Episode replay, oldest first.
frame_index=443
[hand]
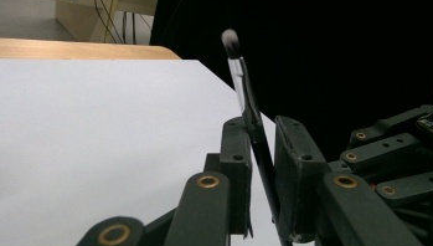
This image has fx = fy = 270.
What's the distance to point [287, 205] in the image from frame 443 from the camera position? The camera is 84 mm from point [287, 205] in the image from frame 443.
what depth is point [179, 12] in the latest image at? Somewhere near 1377 mm.
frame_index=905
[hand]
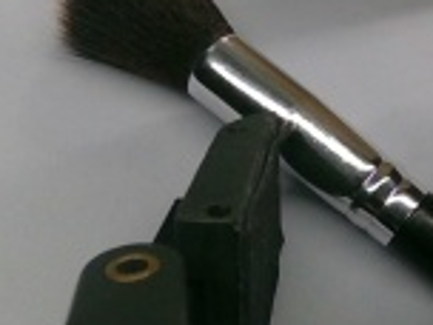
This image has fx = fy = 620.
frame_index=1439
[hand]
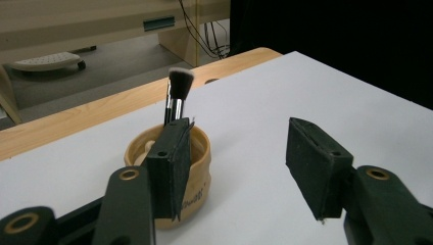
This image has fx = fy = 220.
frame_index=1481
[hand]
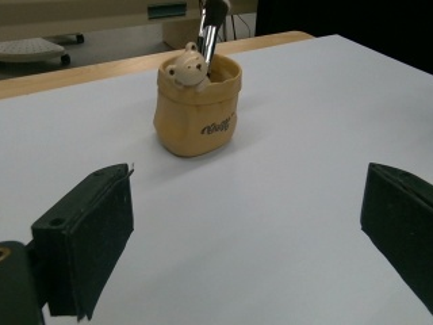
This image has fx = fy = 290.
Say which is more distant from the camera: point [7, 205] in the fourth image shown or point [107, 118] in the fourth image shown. Point [107, 118] in the fourth image shown is farther.
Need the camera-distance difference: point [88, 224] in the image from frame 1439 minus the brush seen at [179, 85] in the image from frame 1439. Estimated -155 mm.
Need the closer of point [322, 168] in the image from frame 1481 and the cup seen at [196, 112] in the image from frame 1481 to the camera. The cup seen at [196, 112] in the image from frame 1481 is nearer the lens.
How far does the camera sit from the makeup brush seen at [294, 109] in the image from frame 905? It's roughly 95 mm from the lens.
